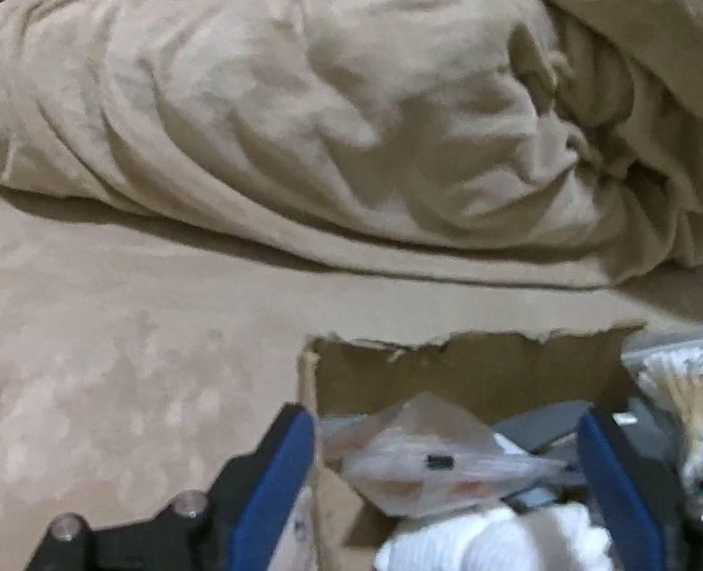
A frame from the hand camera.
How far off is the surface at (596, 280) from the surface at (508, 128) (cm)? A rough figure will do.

16 cm

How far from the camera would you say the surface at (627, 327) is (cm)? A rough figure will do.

20 cm

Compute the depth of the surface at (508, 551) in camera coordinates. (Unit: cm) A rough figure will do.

12 cm

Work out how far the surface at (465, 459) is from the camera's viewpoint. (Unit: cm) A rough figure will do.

14 cm

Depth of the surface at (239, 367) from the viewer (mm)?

249 mm

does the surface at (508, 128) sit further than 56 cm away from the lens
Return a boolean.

False

